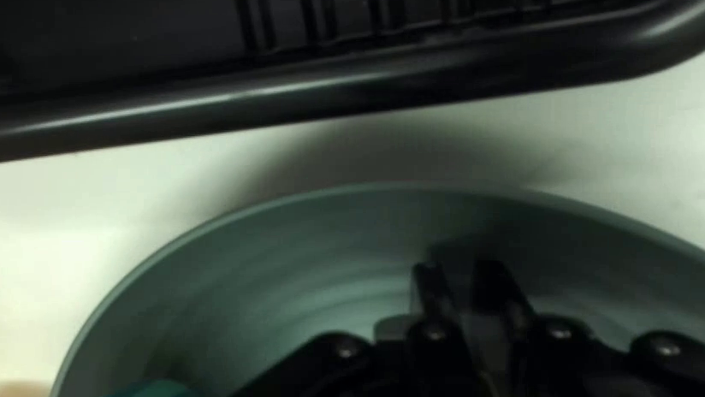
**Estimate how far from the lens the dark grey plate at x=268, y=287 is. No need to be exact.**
0.19 metres

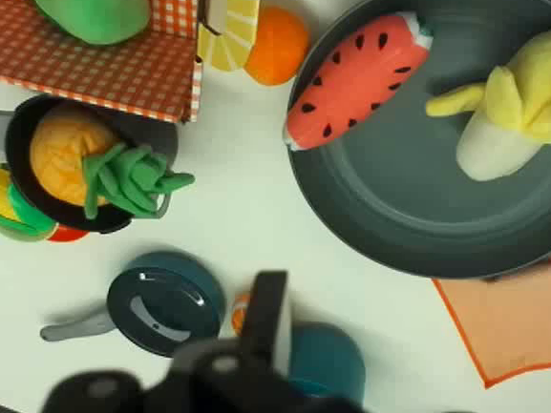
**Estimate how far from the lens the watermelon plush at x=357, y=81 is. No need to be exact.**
0.49 metres

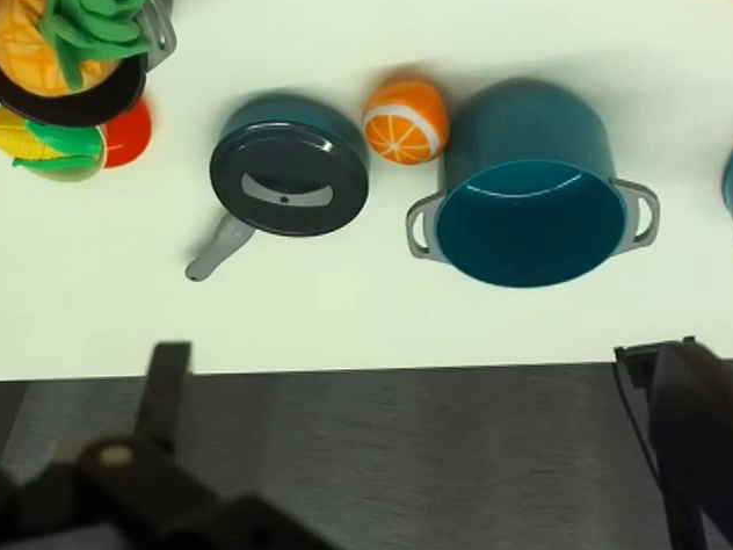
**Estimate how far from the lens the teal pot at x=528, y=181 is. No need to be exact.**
0.61 metres

